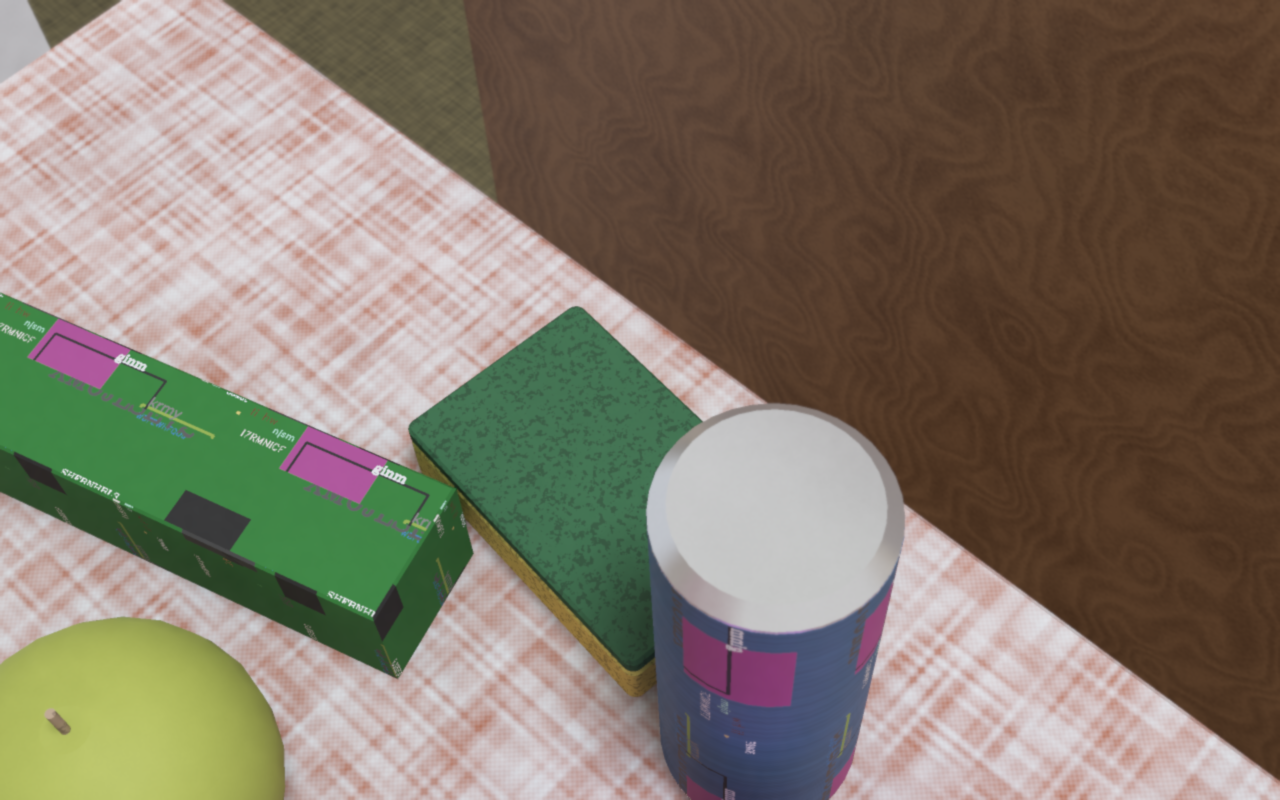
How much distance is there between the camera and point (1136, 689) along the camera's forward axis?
0.446 m

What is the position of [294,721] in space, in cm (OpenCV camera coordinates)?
(-9.6, 8.9, 45.0)

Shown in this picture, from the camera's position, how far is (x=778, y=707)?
1.157 ft

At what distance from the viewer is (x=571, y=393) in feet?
1.553

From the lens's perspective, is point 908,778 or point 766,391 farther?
point 766,391

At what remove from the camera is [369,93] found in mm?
1793

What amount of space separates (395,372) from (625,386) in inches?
3.19

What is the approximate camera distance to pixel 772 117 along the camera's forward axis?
0.655m

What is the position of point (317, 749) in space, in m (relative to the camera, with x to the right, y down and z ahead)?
(-0.089, 0.096, 0.445)

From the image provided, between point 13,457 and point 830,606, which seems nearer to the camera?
point 830,606

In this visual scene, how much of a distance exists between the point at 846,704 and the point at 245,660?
0.601 feet

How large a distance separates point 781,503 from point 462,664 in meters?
0.159

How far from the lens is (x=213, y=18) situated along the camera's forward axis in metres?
0.595

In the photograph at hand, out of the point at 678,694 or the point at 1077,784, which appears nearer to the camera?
the point at 678,694

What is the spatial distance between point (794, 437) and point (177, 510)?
189 mm

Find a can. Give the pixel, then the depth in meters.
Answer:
(769,599), 0.318 meters

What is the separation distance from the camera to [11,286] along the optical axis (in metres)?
0.533

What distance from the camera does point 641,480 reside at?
457 mm
